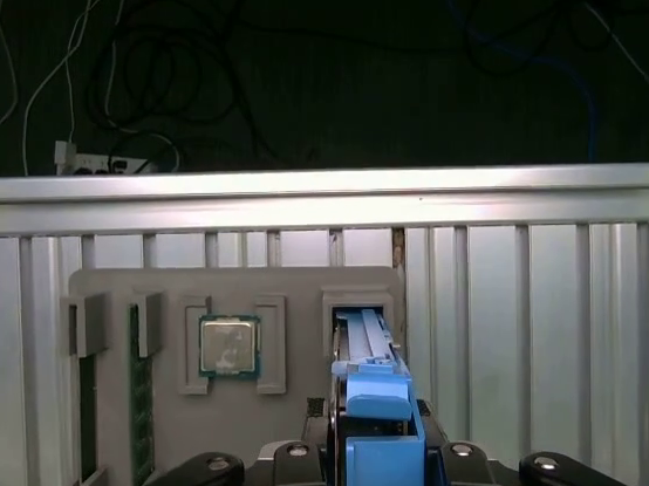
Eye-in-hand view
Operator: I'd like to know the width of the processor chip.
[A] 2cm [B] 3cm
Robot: B
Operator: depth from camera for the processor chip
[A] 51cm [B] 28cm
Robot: B
